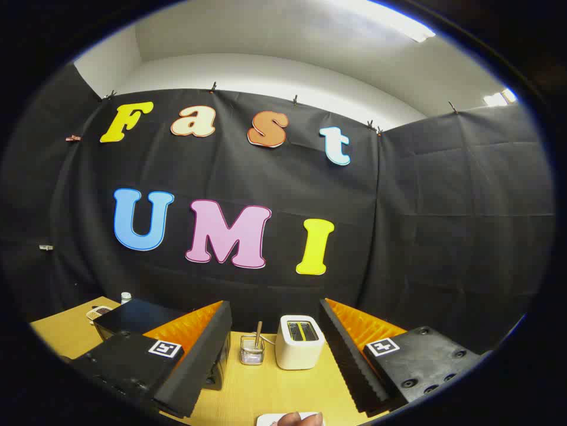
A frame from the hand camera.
The image puts point (x=141, y=278) at a depth of 67.0 centimetres.
Point (x=247, y=313) lies at a distance from point (x=178, y=156) of about 90.4 centimetres.
The distance of point (x=368, y=86) from point (x=249, y=136) is about 132.1 centimetres.
Seen from the camera, point (x=178, y=156) lies at a depth of 77.6 centimetres.
The range from the camera to point (x=368, y=86) is 123.2 centimetres.
